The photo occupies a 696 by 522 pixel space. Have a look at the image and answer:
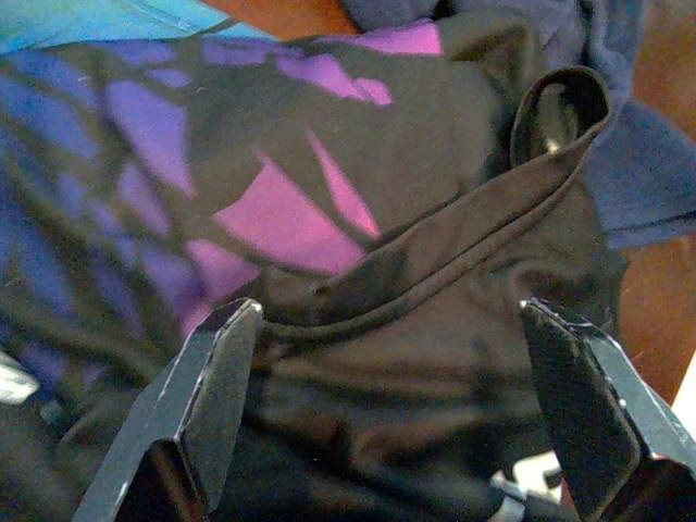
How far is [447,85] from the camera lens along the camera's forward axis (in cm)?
16.9

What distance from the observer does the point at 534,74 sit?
18.9 centimetres

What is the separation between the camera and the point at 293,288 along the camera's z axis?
0.14 meters

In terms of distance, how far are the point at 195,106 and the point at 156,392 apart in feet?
0.34

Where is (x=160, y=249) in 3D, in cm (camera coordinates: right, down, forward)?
(-5.8, -0.3, 13.3)

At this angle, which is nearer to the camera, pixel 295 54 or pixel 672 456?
pixel 672 456

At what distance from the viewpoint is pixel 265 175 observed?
5.46 inches

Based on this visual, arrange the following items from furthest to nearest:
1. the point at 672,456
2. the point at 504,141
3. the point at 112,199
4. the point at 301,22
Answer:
the point at 301,22 → the point at 504,141 → the point at 112,199 → the point at 672,456

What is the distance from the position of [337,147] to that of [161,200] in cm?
5.7

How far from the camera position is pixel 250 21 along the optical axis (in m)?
0.22

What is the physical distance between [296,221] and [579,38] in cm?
21.4

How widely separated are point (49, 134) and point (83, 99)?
0.01 meters

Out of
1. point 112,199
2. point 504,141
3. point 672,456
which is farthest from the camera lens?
point 504,141

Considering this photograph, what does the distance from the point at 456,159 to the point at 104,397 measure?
0.461 feet

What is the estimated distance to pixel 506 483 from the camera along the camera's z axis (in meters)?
0.15

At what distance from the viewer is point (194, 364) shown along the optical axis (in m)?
0.08

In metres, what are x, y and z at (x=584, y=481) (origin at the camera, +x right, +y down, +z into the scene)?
(0.041, 0.039, 0.078)

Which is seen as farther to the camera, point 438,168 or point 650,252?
point 650,252

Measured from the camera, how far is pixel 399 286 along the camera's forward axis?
15.1 centimetres

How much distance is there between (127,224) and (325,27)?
0.16 metres

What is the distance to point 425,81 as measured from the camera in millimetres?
165

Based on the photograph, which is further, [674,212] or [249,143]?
[674,212]

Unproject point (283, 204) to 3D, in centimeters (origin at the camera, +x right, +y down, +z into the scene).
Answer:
(-2.2, -1.7, 14.0)
